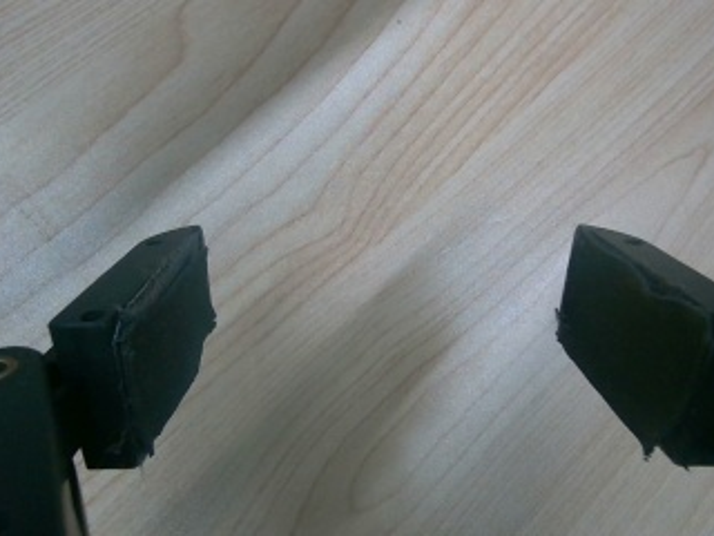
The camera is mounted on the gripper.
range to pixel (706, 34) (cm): 16.0
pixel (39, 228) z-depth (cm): 11.7
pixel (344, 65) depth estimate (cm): 13.7
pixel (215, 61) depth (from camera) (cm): 13.1
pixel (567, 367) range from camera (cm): 13.4
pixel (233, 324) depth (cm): 12.1
